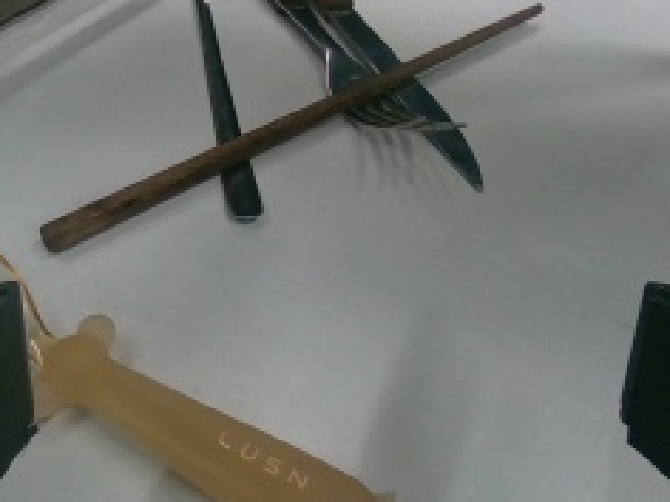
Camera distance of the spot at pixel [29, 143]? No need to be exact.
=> Roughly 7 in
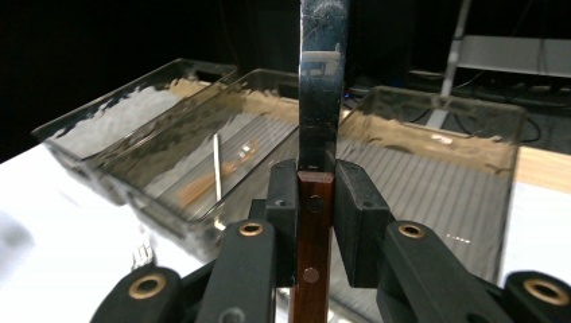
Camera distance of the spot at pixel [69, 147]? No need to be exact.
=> Roughly 17 in
